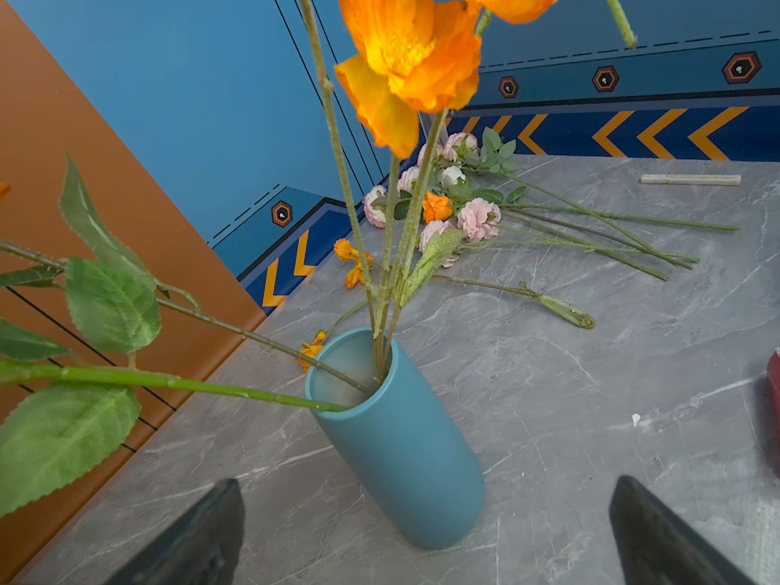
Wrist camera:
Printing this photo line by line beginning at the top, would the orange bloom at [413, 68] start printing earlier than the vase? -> Yes.
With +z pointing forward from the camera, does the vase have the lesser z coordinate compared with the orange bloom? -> No.
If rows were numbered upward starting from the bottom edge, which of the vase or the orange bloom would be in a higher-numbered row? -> The orange bloom.
